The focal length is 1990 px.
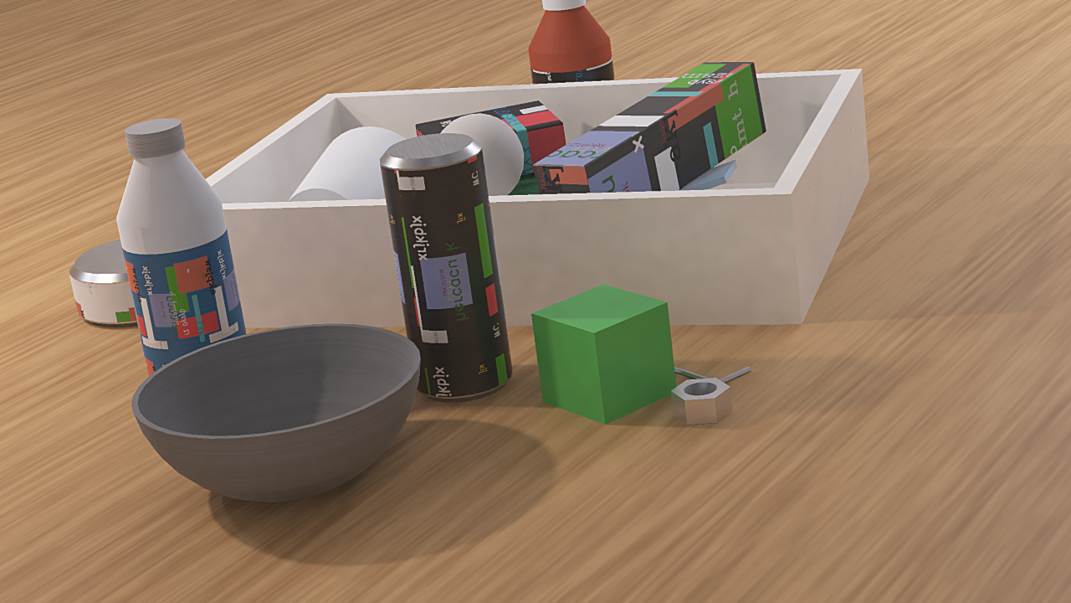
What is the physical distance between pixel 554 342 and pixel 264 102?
2.615 ft

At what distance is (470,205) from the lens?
101.3 cm

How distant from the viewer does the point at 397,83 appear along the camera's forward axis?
174.8 cm

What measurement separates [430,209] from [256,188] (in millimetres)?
304

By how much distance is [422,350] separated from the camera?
1.040 meters

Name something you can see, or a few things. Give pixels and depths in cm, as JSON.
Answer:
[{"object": "nut", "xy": [701, 401], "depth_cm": 97.8}, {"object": "box", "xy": [663, 136], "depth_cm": 118.9}]

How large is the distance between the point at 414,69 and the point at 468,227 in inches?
31.30

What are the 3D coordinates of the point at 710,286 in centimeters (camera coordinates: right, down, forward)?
(9.7, -0.9, 109.9)

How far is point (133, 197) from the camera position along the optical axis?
1052 millimetres

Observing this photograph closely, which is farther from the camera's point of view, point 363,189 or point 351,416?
point 363,189

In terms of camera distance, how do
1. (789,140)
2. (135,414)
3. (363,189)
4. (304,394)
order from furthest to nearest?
(789,140) → (363,189) → (304,394) → (135,414)

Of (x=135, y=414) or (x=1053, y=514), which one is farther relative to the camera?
(x=135, y=414)

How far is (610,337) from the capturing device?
0.987 meters

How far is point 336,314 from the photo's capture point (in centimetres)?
117.6

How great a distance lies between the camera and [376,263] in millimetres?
1155

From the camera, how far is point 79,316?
124.4 cm

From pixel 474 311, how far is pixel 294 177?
13.59 inches

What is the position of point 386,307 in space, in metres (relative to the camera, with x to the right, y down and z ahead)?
(-0.087, 0.004, 1.164)
